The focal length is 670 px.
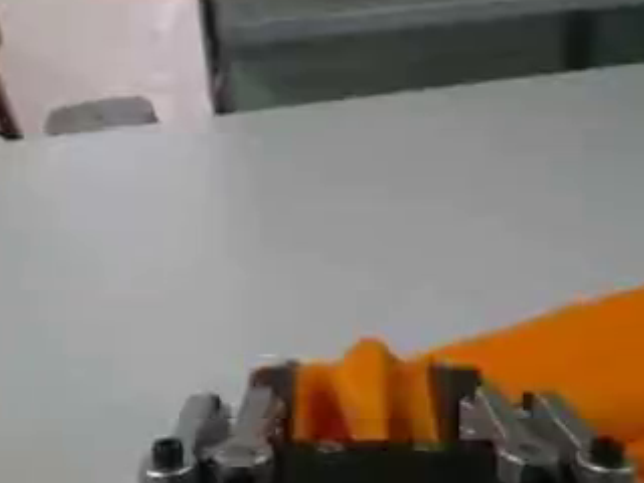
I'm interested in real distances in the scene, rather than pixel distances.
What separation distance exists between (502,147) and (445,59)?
4.132 ft

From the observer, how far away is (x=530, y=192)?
42.3cm

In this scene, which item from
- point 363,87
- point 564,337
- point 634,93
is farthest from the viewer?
point 363,87

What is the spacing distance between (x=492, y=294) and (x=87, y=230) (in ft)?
0.814

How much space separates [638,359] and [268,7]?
1.199 meters

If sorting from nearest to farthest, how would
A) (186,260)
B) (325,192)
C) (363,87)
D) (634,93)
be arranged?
(186,260), (325,192), (634,93), (363,87)

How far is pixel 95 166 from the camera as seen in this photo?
1.656 ft

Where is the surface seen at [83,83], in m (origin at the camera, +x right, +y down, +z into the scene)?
(-0.642, -0.426, 1.773)

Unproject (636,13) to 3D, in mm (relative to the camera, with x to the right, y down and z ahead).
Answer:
(703, -510, 1453)

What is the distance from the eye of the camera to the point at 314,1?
1.337 m

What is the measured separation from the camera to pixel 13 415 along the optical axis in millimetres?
275

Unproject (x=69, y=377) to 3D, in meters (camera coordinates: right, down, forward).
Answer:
(-0.111, 0.060, 0.295)

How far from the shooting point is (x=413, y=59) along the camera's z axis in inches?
65.12

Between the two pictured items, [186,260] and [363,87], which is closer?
[186,260]

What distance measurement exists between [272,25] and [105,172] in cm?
80.8

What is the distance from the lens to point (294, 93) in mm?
1644

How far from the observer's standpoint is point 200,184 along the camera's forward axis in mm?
464

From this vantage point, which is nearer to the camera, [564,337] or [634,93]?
[564,337]

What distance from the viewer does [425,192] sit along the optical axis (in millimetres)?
430

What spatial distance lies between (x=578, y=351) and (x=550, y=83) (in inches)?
15.49

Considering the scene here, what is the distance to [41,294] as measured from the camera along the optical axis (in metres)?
0.354

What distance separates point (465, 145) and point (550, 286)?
0.185 m

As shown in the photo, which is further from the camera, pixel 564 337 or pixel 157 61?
pixel 157 61
